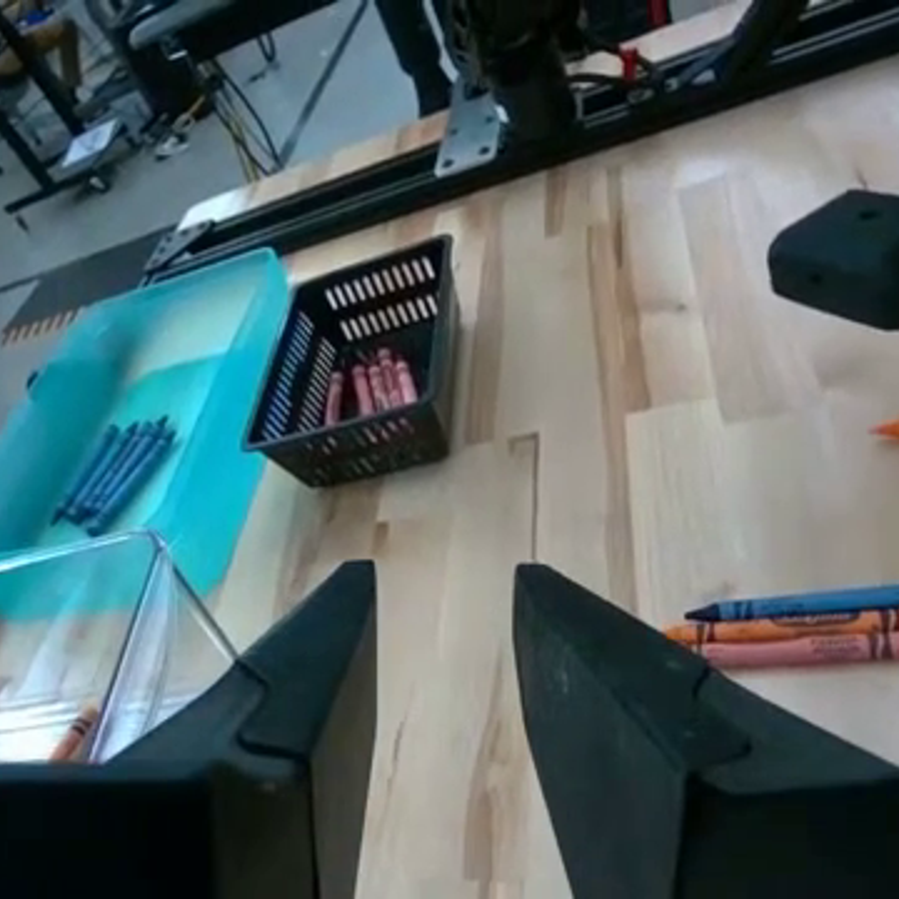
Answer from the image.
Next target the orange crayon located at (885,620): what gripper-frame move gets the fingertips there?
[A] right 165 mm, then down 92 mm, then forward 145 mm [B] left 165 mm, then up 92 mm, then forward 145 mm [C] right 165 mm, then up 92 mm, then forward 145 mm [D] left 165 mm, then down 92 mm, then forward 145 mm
[A] right 165 mm, then down 92 mm, then forward 145 mm
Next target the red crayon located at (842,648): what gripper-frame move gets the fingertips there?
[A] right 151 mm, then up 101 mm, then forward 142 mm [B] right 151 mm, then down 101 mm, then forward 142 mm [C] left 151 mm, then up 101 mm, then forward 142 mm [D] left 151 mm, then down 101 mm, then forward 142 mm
[B] right 151 mm, then down 101 mm, then forward 142 mm
